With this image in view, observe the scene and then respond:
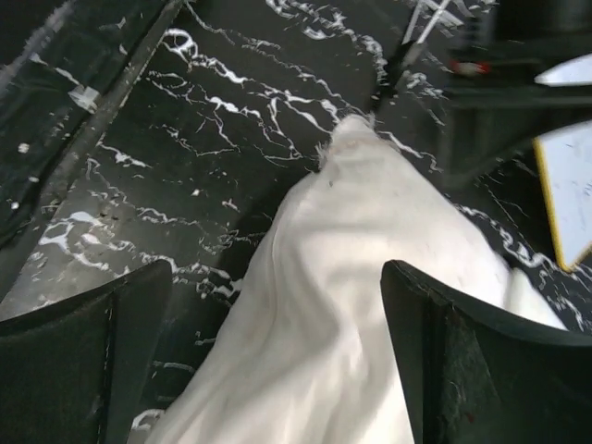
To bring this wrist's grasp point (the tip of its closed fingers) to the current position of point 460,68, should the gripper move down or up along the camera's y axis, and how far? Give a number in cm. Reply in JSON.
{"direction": "up", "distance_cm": 11.5}

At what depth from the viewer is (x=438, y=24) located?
0.48 m

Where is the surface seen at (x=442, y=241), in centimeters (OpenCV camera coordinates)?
(9.6, 1.1, 23.9)

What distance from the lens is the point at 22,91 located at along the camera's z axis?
31.7 cm

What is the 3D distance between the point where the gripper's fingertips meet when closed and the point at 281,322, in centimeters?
8.1

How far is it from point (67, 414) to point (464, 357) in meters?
0.09

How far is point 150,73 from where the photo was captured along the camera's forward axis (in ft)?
1.16

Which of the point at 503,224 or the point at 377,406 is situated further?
the point at 503,224

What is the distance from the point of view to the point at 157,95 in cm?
35.2

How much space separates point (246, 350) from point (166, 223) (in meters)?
0.17

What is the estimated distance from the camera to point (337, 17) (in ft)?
1.41

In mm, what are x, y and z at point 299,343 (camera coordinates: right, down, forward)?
(1, 65, 201)

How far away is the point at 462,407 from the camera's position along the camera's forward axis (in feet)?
0.27

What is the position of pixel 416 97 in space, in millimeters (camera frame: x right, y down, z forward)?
(149, -159, 451)

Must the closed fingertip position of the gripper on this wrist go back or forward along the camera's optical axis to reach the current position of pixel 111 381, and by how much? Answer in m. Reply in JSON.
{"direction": "back", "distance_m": 0.052}

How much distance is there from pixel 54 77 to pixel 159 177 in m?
0.13

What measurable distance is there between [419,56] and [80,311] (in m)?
0.49

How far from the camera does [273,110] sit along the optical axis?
1.275 feet

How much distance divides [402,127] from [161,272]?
37.7cm

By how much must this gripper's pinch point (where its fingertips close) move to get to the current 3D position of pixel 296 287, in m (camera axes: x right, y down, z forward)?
(0.008, 0.020, 0.070)

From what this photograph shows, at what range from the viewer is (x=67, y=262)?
310 millimetres

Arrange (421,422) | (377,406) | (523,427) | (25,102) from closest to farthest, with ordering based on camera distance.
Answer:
(523,427) < (421,422) < (377,406) < (25,102)

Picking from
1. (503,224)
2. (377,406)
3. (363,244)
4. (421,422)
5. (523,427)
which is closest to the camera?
(523,427)

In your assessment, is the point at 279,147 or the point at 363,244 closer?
the point at 363,244

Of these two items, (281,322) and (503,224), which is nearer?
(281,322)

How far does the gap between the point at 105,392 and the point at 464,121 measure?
0.785 ft

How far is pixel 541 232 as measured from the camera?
0.49 m
